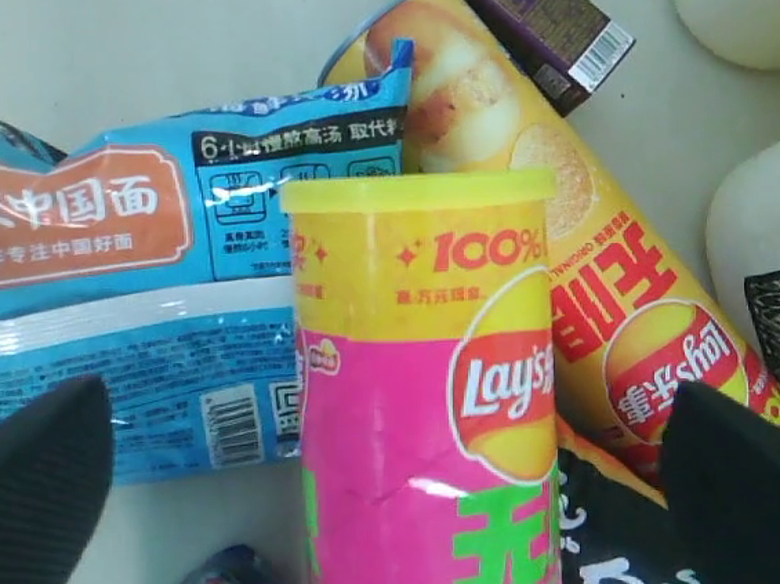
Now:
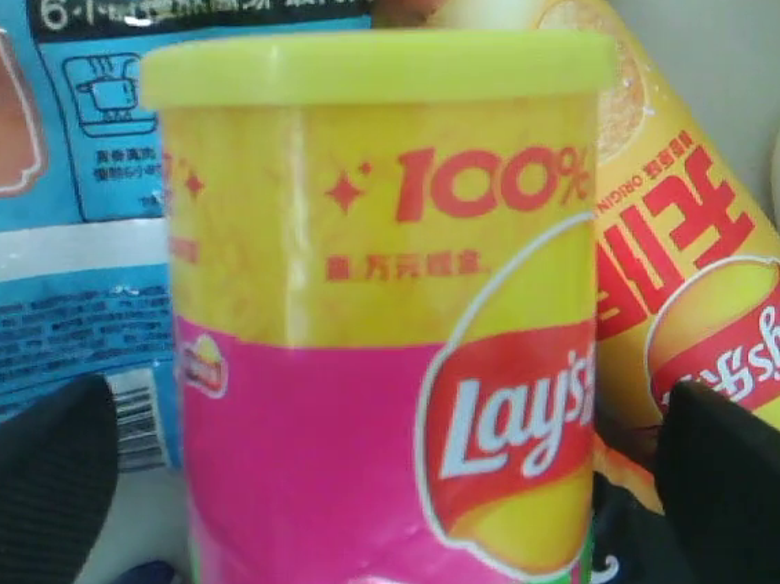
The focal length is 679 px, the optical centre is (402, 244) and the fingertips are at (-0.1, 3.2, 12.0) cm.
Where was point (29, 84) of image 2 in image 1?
[187, 192]
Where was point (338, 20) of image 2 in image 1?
[383, 146]
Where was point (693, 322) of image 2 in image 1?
[636, 346]
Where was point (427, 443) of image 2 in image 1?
[454, 396]
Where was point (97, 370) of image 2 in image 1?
[217, 385]
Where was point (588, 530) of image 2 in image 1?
[554, 464]
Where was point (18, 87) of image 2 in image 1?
[180, 194]
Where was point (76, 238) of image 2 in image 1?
[209, 292]
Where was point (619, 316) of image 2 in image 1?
[583, 344]
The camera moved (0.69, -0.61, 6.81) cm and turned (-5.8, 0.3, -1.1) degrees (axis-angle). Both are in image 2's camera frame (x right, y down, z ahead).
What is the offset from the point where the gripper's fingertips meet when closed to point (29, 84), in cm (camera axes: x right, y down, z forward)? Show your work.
In image 1: (187, 192)
Lens distortion: small
With the camera's turn undone = (187, 192) rotated by (5.8, -0.3, 1.1) degrees = (182, 118)
Parallax in x = 182 - 29 = 153 px
Pixels from centre = 182 - 402 = -220 px
Depth = (focal length * move right - pixels from centre * move ahead) / parallax = (679 * 0.69 - (-220) * 6.81) / 153 = (468.51 - (-1498.2)) / 153 = 1966.71 / 153 = 12.9 cm
Right of the camera = (x - centre x) * depth / focal length = (29 - 402) * 12.9 / 679 = -7.1 cm
Down from the camera = (y - centre y) * depth / focal length = (84 - 244) * 12.9 / 679 = -3.0 cm
From the fingertips = (right, down, depth) - fingertips = (-7.1, -3.0, 12.9) - (-0.1, 3.2, 12.0) = (-7.0, -6.2, 0.9) cm
If I closed now, would that point be between the fingertips? no
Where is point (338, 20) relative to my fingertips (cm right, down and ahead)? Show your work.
In image 1: (383, 146)
Lens distortion: small
With the camera's turn undone = (383, 146) rotated by (5.8, -0.3, 1.1) degrees = (382, 74)
Parallax in y = 74 - 20 = 54 px
Pixels from centre = 74 - 244 = -170 px
Depth = (focal length * move down - pixels from centre * move ahead) / parallax = (679 * (-0.61) - (-170) * 6.81) / 54 = (-414.19 - (-1157.7)) / 54 = 743.51 / 54 = 13.8 cm
Right of the camera = (x - centre x) * depth / focal length = (338 - 402) * 13.8 / 679 = -1.3 cm
Down from the camera = (y - centre y) * depth / focal length = (20 - 244) * 13.8 / 679 = -4.6 cm
From the fingertips = (right, down, depth) - fingertips = (-1.3, -4.6, 13.8) - (-0.1, 3.2, 12.0) = (-1.2, -7.8, 1.8) cm
If I closed now, would that point be between the fingertips? no
